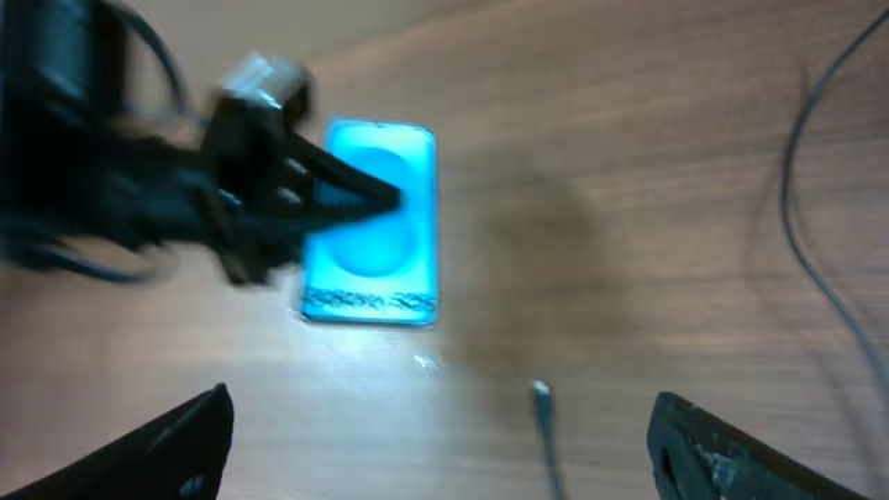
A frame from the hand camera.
fingertip-to-phone distance:
15.7 cm
